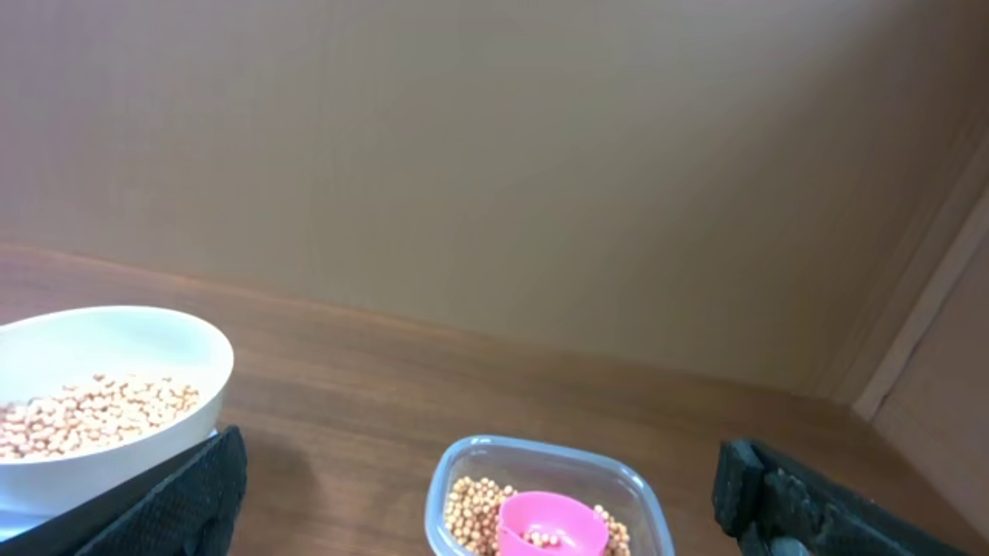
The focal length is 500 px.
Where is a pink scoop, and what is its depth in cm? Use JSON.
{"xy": [536, 511], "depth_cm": 36.2}
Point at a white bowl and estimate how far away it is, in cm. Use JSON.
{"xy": [64, 346], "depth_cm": 37.3}
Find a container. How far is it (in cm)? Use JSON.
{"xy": [533, 465], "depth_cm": 38.3}
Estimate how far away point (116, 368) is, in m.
0.396
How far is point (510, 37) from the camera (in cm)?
54.3
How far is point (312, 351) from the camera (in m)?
0.570
